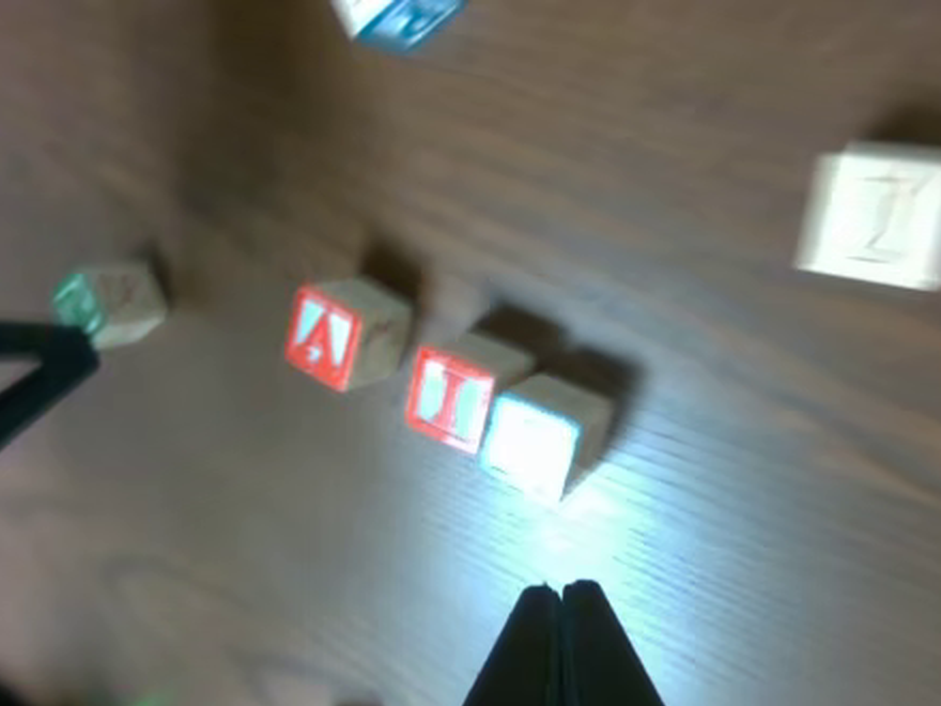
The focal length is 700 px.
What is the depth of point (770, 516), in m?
0.224
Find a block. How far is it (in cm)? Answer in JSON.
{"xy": [897, 191], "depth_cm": 16.1}
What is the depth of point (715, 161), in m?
0.206
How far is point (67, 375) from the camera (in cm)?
23.4
